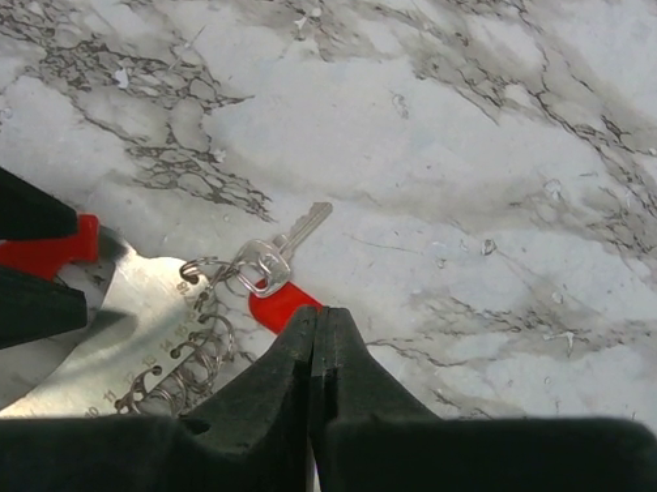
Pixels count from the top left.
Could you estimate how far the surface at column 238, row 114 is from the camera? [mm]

The depth is 260 millimetres.

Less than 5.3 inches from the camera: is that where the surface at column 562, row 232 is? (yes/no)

no

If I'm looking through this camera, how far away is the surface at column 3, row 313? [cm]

Roughly 16.5 centimetres from the viewpoint.

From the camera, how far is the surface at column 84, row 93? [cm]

About 25.3 centimetres.

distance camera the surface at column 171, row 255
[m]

Looks like 0.249 metres.

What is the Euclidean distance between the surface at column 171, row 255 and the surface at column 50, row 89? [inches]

My estimate is 3.6 inches.

